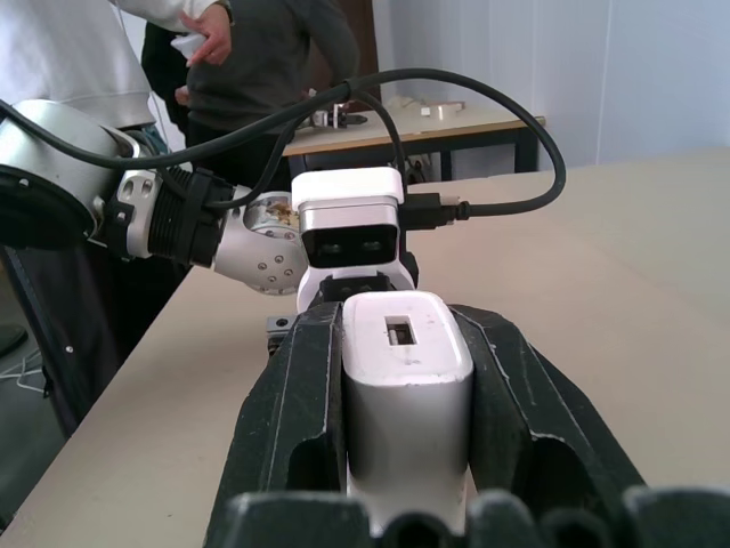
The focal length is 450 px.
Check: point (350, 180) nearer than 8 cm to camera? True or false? False
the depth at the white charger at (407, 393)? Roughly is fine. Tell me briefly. 7 cm from the camera.
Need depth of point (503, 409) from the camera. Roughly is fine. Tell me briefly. Roughly 6 cm from the viewpoint.
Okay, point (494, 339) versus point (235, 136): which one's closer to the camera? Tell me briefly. Point (494, 339) is in front.
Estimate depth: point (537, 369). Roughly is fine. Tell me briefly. 7 cm, roughly.
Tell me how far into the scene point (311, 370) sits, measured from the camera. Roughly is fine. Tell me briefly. It's 7 cm away.
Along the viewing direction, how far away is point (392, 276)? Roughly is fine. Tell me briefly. 24 cm from the camera.
